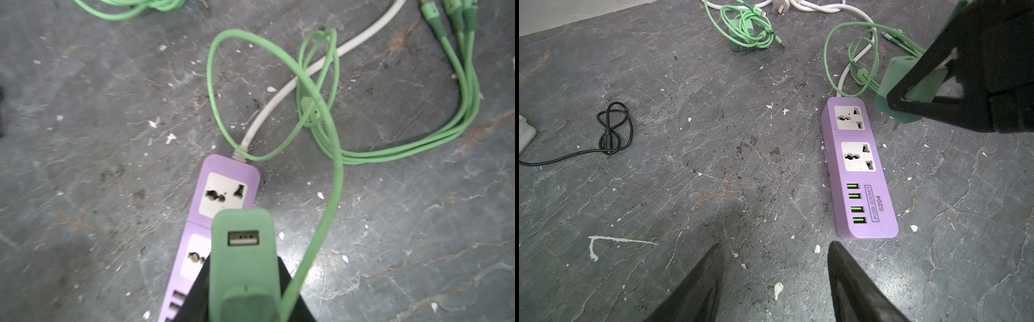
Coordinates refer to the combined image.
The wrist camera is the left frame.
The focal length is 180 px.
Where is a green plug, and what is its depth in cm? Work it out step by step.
Position in the image: (241, 251)
Opposite edges: (209, 265), (278, 265)
Apparent size = 278 − 209 = 69 px
Real size ≈ 2.6 cm
Depth = focal length × real size / apparent size = 180 × 2.6 / 69 = 6.8 cm
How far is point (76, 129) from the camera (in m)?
0.198
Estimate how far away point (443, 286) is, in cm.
15.3
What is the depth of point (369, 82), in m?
0.166
